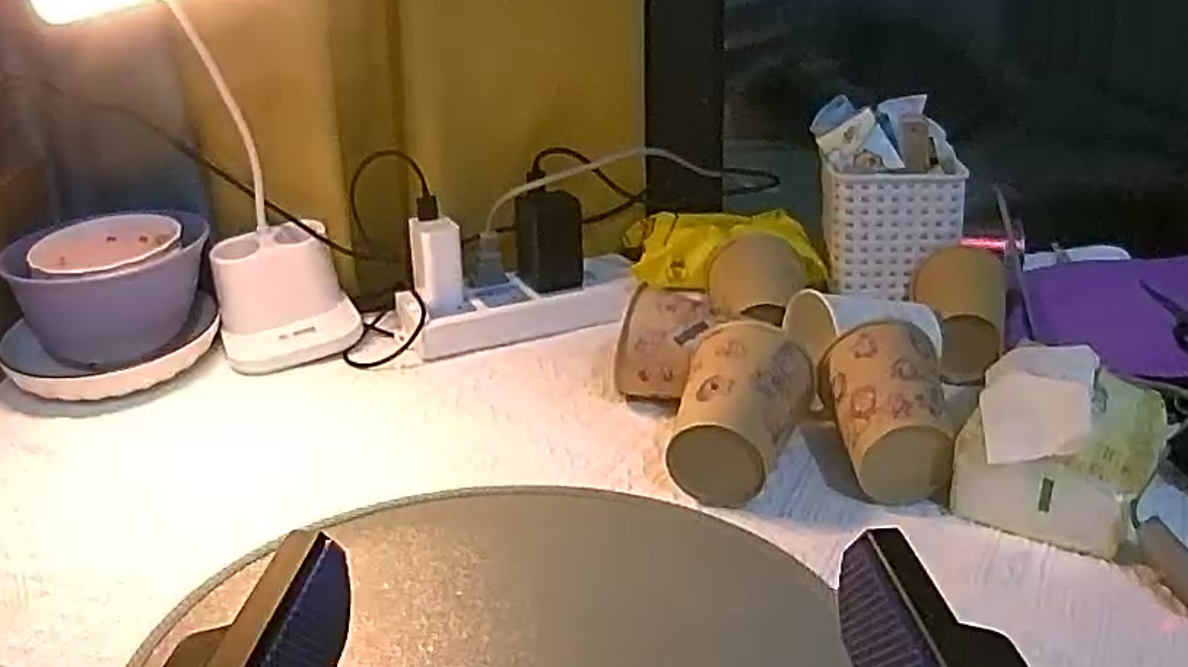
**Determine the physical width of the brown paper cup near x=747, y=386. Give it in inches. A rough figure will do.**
Approximately 2 inches

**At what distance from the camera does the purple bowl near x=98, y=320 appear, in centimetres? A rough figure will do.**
Approximately 55 centimetres

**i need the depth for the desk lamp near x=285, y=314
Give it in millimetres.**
Approximately 643 millimetres

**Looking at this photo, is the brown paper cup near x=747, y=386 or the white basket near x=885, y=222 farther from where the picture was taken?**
The white basket

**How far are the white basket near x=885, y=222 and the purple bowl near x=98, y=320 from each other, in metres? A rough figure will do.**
Approximately 0.55 metres

